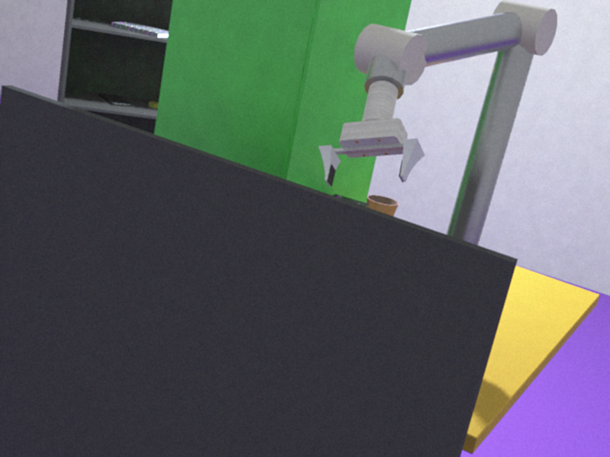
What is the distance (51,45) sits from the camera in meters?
5.875

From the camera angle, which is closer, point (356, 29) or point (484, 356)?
point (484, 356)

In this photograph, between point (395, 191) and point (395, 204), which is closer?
point (395, 204)

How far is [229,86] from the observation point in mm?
1510

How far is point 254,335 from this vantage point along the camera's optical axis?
1.220 metres

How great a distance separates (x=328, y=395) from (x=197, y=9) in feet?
2.597

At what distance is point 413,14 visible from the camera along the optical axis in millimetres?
4627

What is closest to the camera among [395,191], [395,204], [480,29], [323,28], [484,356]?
[484,356]

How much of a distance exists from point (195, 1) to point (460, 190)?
0.614m

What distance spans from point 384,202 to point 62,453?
107.1cm

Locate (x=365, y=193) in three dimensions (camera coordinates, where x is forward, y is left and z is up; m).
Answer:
(1.679, -0.126, 0.074)

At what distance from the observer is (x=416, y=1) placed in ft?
15.109

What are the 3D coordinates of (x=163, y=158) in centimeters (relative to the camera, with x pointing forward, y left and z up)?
(125.4, 22.0, 10.8)

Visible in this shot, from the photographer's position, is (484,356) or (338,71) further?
(338,71)

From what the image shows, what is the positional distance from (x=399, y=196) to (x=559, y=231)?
3.112ft

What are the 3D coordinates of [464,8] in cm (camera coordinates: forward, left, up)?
(449.1, -88.8, 122.3)

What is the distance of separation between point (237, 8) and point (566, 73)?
3.247 metres

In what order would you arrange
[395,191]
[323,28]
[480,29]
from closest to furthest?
[480,29] < [323,28] < [395,191]

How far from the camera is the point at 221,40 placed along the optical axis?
150.8 centimetres

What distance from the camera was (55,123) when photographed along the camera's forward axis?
1.362 m

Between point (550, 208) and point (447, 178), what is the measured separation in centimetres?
61.1

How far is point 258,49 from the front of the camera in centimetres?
145.4

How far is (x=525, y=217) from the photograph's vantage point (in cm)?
455.2
